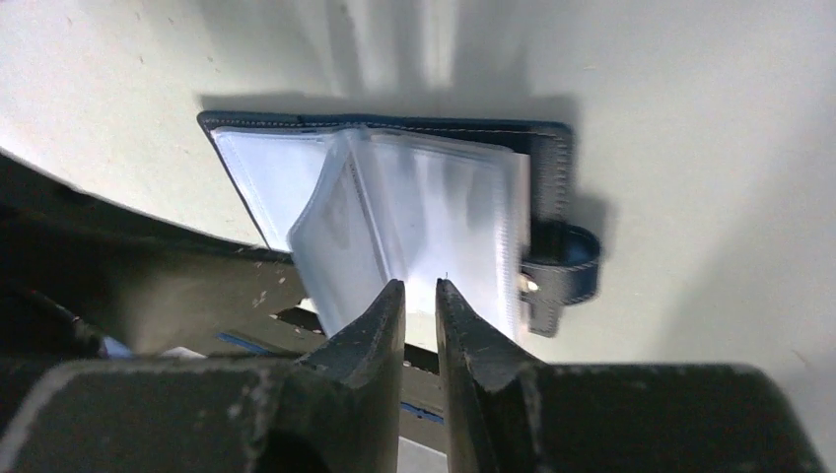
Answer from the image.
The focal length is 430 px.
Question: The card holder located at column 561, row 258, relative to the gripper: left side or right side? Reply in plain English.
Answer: Looks like right.

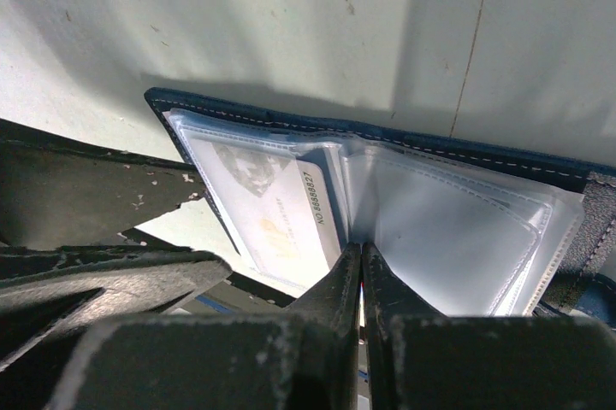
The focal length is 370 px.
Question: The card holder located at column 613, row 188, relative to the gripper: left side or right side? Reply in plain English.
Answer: Looks like right.

